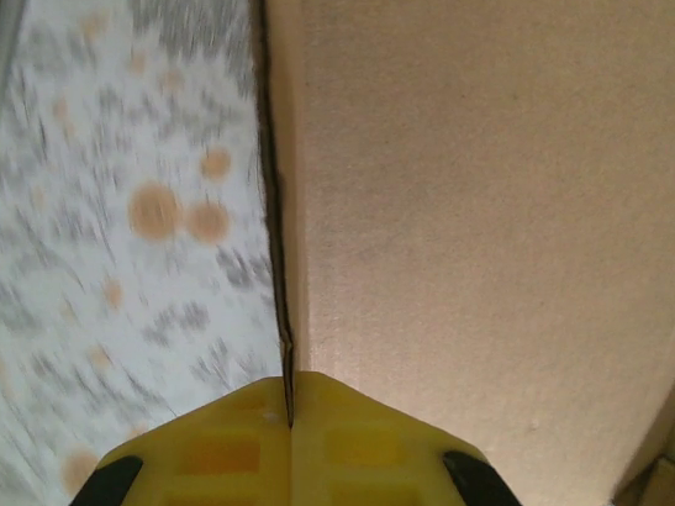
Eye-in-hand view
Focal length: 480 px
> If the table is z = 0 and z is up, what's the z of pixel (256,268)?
0 inches
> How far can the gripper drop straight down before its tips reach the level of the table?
8 inches
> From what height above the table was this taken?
12 inches
